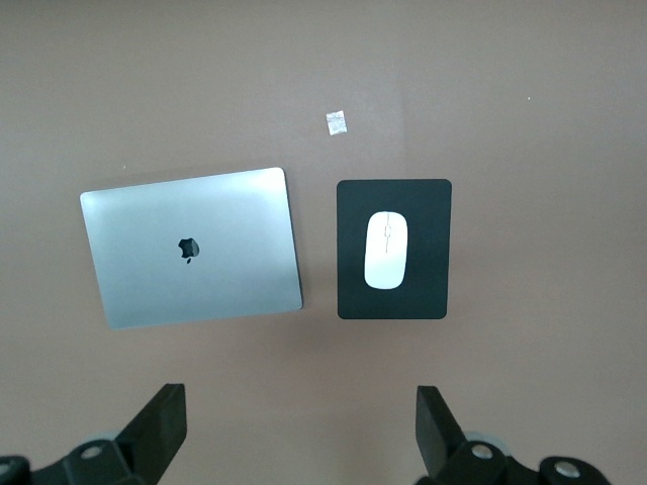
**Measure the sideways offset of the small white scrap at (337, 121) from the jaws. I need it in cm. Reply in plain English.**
The lateral move that lines the hand up with the small white scrap at (337, 121) is 2.4 cm right.

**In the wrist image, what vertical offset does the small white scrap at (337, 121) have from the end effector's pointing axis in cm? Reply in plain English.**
To line the gripper up with the small white scrap at (337, 121) in its own frame, it must move 20.1 cm up.

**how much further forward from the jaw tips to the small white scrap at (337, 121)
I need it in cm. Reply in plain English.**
To be level with the small white scrap at (337, 121), the gripper must still advance 39.6 cm.

